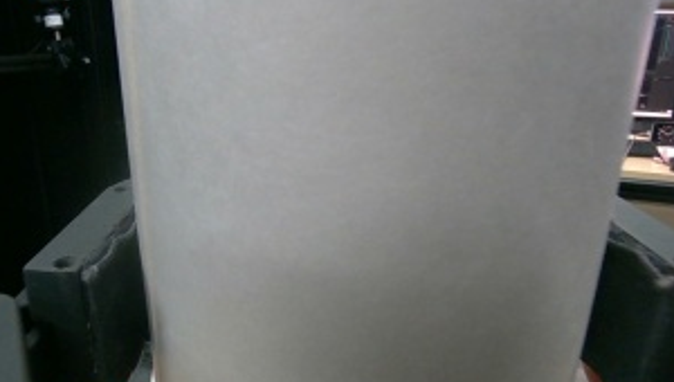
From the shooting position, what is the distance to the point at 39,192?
130.8cm

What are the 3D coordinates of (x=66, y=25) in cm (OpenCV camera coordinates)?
(-72.8, -44.4, 125.1)

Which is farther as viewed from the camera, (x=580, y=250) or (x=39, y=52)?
(x=39, y=52)

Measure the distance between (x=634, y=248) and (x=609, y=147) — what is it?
0.077 feet

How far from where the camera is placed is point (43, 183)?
4.348ft

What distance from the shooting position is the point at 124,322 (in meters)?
0.07

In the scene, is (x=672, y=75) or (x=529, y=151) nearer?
(x=529, y=151)

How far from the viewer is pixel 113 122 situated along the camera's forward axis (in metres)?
1.35

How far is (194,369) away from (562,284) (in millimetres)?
49

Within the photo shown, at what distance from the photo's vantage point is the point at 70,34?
49.64 inches

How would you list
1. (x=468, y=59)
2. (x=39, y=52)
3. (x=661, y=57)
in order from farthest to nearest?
1. (x=661, y=57)
2. (x=39, y=52)
3. (x=468, y=59)

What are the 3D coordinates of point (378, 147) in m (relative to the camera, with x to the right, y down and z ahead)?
(0.004, -0.004, 0.048)

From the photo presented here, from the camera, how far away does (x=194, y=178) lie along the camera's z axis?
0.05 metres

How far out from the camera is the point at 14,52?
46.84 inches

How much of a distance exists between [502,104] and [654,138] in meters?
1.91

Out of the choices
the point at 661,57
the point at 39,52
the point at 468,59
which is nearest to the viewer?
the point at 468,59

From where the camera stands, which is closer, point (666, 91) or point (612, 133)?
point (612, 133)

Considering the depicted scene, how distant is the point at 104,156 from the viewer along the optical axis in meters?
1.38

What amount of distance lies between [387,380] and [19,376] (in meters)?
0.04

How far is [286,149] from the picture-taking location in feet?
0.16

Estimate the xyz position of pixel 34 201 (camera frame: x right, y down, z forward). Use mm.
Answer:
(-840, 29, 1304)
